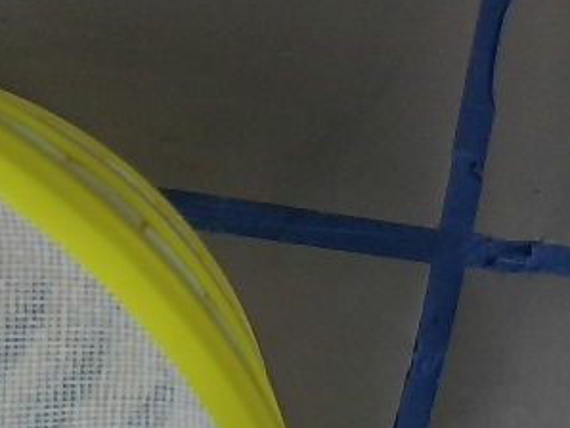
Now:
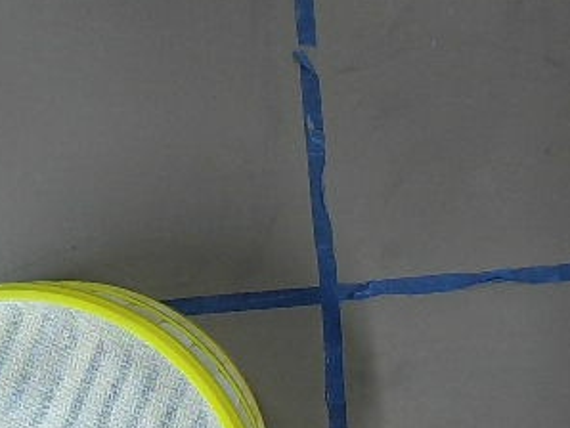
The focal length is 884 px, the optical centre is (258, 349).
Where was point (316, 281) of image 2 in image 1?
[435, 219]
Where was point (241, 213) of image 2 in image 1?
[329, 44]
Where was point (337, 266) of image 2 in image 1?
[481, 200]
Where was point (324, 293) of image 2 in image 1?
[443, 244]
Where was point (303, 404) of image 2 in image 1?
out of view
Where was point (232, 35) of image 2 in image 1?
out of view
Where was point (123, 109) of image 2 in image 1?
out of view
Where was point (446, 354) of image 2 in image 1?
out of view
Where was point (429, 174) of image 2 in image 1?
out of view
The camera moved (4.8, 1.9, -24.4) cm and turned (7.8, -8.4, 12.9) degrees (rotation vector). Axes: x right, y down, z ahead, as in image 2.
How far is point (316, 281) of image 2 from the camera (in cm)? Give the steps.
Same point in image 1: (435, 219)
Lens distortion: small
With the camera's turn undone = (435, 219) rotated by (-7.8, 8.4, -12.9) degrees = (549, 285)
Parallax in x = 549 - 316 = 233 px
Pixels from centre = 549 - 258 = 291 px
Depth = (focal length * move right - pixels from centre * move ahead) / parallax = (884 * 4.8 - 291 * (-24.4)) / 233 = (4243.2 - (-7100.4)) / 233 = 11343.6 / 233 = 48.7 cm
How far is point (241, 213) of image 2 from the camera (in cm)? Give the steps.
Same point in image 1: (329, 44)
Lens distortion: small
With the camera's turn undone = (329, 44) rotated by (-7.8, 8.4, -12.9) degrees = (400, 146)
Parallax in x = 400 - 241 = 159 px
Pixels from centre = 400 - 258 = 142 px
Depth = (focal length * move right - pixels from centre * move ahead) / parallax = (884 * 4.8 - 142 * (-24.4)) / 159 = (4243.2 - (-3464.8)) / 159 = 7708 / 159 = 48.5 cm
